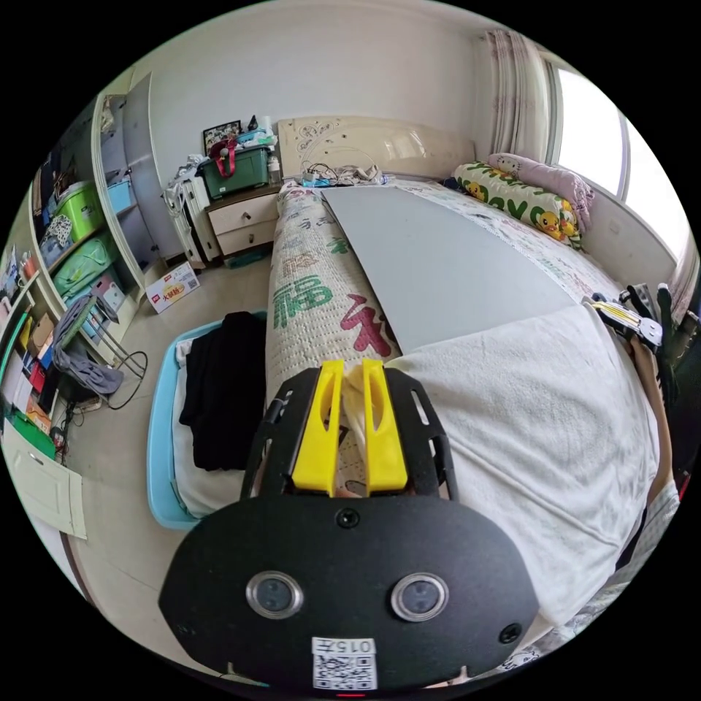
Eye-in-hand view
How far back from the lens is the spot at x=400, y=174? I need it in inches. Round it. Spell it out.
=> eighty-eight inches
I need to know which is nearer the camera, the spot at x=202, y=248 or the spot at x=494, y=426.
=> the spot at x=494, y=426
Which of the spot at x=469, y=252 or the spot at x=380, y=272 is the shorter distance from the camera?
=> the spot at x=380, y=272
Is the spot at x=263, y=299 more in the foreground than the spot at x=358, y=327? Write 1 for yes and 0 for no.
=> 0
What is the Euclidean distance between the spot at x=400, y=174 and the spot at x=494, y=426? I need it in inches. Round it. Spell it out.
=> one hundred thirty-six inches
